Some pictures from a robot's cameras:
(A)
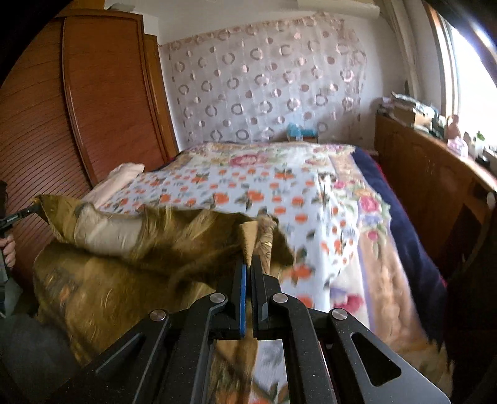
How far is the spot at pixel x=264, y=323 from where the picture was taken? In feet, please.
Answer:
Approx. 0.2 feet
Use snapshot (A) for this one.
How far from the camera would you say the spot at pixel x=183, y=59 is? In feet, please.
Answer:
Approx. 5.3 feet
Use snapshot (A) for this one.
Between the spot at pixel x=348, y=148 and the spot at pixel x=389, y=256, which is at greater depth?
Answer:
The spot at pixel x=348, y=148
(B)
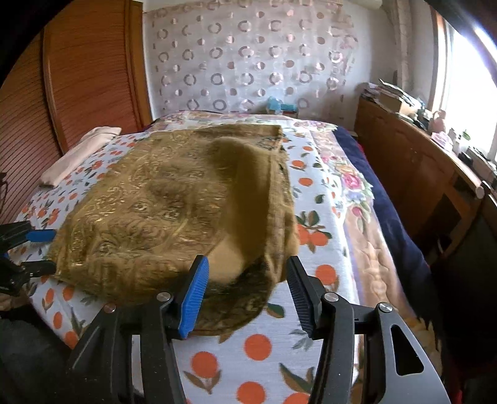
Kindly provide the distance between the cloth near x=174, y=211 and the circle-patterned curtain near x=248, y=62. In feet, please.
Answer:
Approx. 6.5 feet
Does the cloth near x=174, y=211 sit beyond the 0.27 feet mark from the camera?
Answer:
Yep
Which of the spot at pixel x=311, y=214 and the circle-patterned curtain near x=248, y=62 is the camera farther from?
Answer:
The circle-patterned curtain near x=248, y=62
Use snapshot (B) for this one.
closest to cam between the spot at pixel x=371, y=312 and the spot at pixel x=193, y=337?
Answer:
The spot at pixel x=371, y=312
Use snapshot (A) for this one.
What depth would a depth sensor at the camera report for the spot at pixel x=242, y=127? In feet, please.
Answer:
Approx. 6.7 feet
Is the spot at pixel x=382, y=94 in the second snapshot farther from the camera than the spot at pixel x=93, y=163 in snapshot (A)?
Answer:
Yep
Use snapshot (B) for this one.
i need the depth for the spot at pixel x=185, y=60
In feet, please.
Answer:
Approx. 4.9 feet
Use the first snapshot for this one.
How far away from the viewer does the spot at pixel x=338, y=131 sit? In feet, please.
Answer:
Approx. 5.9 feet
